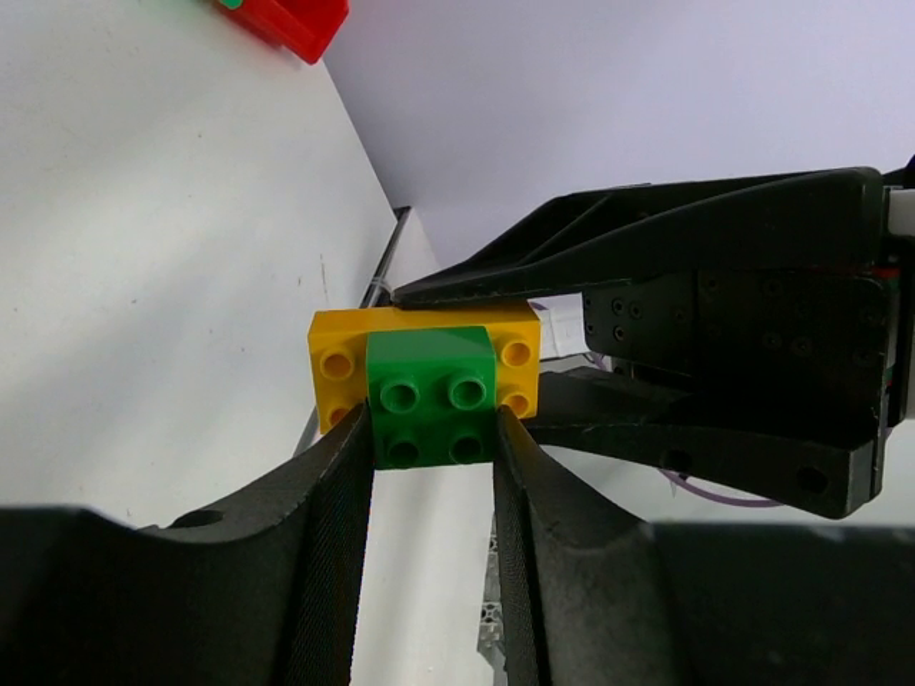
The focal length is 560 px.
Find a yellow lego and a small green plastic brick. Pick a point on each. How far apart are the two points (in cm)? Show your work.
Yellow lego: at (338, 332), depth ≈ 15.0 cm
Small green plastic brick: at (431, 375), depth ≈ 13.8 cm
Gap in the image plane ≈ 2.8 cm
Depth gap = 15.0 − 13.8 = 1.2 cm
Distance = √(gap in the image plane² + depth gap²) = √(2.8² + 1.2²) = 3.0 cm
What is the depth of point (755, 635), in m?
0.030
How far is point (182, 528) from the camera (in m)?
0.069
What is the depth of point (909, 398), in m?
0.144
